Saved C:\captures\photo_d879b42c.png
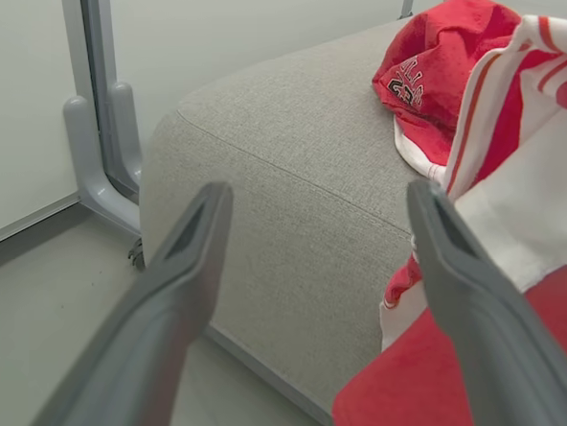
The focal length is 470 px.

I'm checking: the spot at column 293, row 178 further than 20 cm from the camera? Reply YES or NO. YES
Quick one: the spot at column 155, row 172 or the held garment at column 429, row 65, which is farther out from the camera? The spot at column 155, row 172
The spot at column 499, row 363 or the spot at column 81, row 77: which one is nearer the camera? The spot at column 499, row 363
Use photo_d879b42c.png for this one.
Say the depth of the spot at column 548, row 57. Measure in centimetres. 17.4 cm
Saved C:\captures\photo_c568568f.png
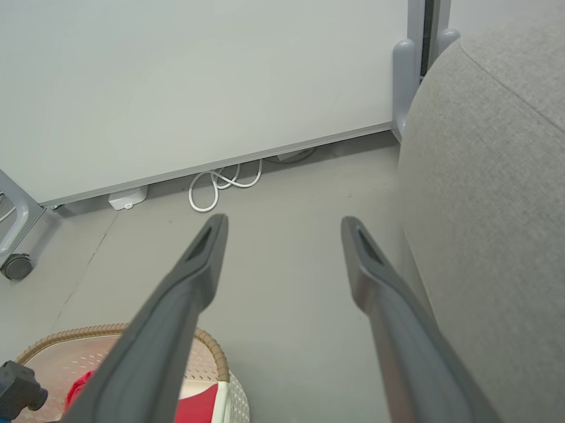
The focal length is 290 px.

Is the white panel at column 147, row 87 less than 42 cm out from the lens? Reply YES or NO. NO
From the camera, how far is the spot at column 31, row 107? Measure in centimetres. 56.9 cm
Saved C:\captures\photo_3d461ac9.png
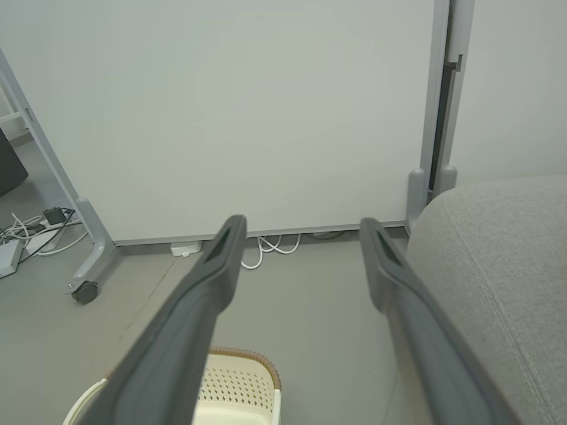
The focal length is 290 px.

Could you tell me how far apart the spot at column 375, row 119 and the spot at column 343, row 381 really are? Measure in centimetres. 57.0 cm
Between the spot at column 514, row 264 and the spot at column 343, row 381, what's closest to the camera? The spot at column 514, row 264
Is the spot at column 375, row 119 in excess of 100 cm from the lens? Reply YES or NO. NO
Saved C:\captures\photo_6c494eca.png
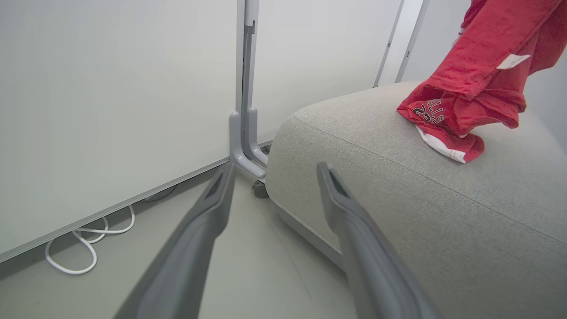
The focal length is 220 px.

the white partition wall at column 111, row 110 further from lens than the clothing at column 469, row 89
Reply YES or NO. YES
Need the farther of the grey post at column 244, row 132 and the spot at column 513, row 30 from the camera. The grey post at column 244, row 132
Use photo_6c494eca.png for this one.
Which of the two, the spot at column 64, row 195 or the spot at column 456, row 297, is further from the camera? The spot at column 64, row 195
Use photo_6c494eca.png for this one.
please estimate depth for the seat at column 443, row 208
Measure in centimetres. 29.7 cm
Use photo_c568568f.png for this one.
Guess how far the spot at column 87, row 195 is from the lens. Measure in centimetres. 74.6 cm
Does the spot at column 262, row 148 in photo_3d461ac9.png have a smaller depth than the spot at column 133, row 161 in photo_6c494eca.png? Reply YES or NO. NO
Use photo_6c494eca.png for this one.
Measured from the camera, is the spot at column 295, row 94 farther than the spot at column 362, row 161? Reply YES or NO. YES
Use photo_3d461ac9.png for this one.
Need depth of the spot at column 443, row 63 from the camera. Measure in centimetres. 58.5 cm
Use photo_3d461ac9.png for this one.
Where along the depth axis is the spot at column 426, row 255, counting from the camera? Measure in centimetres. 40.7 cm
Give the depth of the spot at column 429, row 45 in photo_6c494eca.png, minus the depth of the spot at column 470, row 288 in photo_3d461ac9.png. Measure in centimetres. 87.2 cm
